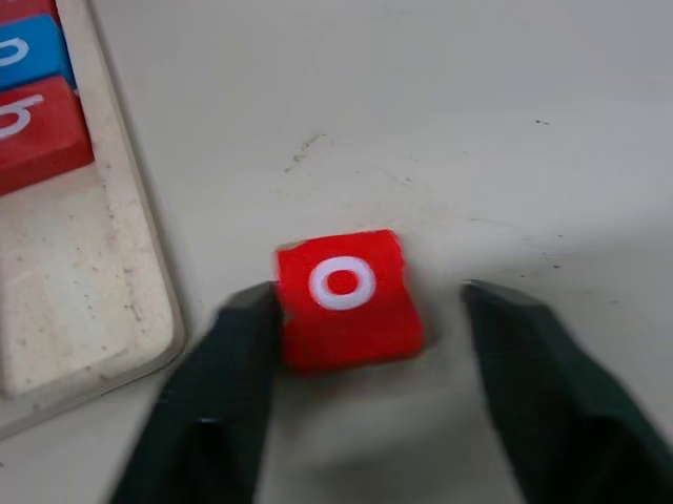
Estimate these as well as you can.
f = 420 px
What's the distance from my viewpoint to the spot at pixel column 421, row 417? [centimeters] About 9.1 cm.
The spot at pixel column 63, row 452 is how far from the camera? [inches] About 3.4 in.
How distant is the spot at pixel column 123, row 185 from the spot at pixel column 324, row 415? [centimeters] About 8.1 cm.
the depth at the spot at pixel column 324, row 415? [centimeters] About 9.1 cm.
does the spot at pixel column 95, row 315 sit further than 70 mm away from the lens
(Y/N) Y.
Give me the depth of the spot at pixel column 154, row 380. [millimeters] About 94 mm.
